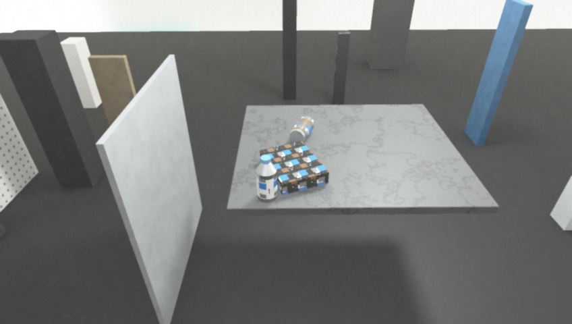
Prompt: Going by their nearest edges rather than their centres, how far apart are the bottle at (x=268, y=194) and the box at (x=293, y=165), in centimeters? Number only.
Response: 1.5

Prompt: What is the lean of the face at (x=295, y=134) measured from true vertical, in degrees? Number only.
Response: 1

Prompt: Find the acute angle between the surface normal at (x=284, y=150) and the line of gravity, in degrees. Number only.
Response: 0

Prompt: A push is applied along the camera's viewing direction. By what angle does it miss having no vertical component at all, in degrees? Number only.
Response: 34

